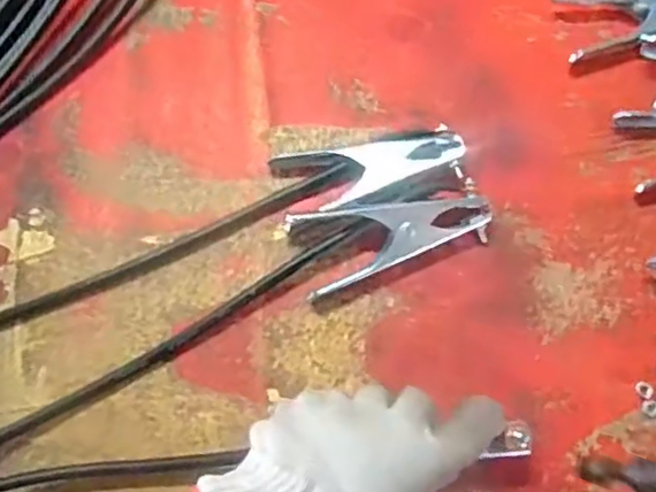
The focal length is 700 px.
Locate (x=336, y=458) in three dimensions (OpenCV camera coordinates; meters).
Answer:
(0.004, 0.105, 0.345)

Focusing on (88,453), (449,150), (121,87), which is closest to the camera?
(88,453)

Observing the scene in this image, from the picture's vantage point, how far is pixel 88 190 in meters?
0.520

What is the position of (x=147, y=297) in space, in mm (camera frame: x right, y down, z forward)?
(-125, 36, 486)

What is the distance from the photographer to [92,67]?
0.560m

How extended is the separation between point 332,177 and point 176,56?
16.8cm

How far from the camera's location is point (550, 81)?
0.530 m

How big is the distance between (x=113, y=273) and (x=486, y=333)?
262 mm

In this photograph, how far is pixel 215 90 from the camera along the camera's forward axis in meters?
0.547

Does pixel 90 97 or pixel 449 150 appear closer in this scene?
pixel 449 150

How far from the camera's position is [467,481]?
16.94 inches

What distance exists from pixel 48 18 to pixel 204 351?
312 mm

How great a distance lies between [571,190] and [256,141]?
0.233 meters

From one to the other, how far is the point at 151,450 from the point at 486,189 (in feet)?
0.956

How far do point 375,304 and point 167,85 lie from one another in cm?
24.1

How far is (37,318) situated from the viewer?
486 millimetres

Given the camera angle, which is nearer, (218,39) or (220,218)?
(220,218)

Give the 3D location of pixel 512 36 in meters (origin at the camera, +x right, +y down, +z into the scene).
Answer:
(0.144, -0.163, 0.545)

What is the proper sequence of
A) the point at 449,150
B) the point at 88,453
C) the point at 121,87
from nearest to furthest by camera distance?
the point at 88,453 → the point at 449,150 → the point at 121,87

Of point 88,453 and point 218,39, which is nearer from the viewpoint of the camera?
point 88,453

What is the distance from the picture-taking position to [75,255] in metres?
0.499

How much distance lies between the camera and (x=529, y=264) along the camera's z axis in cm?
48.4

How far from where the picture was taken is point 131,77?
1.817 ft
